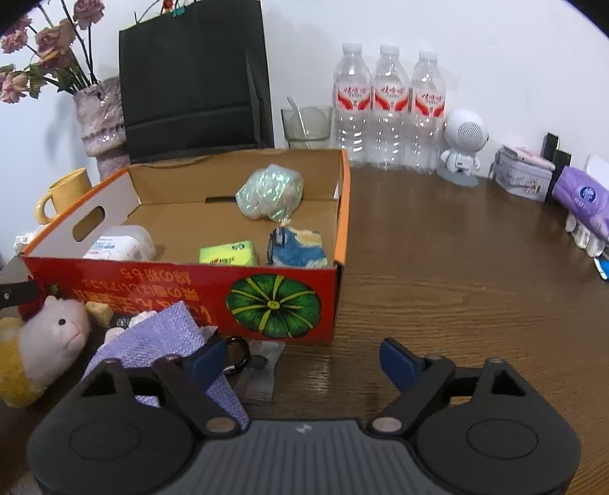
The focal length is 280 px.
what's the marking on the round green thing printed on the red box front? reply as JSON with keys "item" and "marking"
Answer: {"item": "round green print on red box", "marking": "yellowish lines radiating from the center"}
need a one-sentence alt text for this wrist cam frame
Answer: A gripper reaches over a dark wooden table with an open box of small items, a plush toy, a cloth and water bottles.
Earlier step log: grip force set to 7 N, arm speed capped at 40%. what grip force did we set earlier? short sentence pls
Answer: The grip force was set to 7 N.
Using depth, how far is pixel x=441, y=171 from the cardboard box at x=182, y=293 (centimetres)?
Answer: Around 47.2 centimetres.
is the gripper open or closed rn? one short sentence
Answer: The gripper is open, with its two fingers spread apart.
